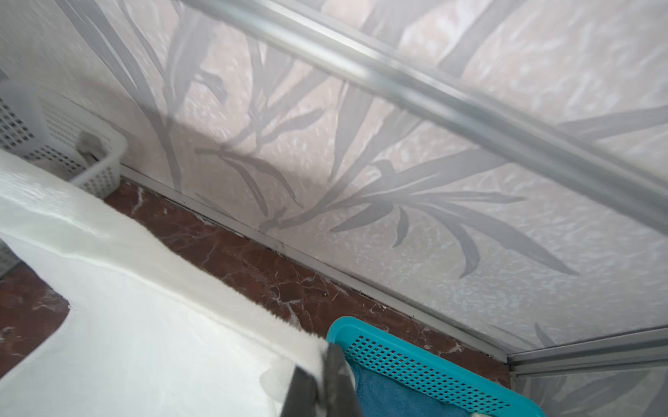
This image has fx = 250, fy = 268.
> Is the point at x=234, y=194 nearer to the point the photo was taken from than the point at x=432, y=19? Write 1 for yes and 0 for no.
0
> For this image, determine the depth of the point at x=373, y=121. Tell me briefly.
That's 307mm.
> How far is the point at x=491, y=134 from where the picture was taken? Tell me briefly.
The depth is 259mm.
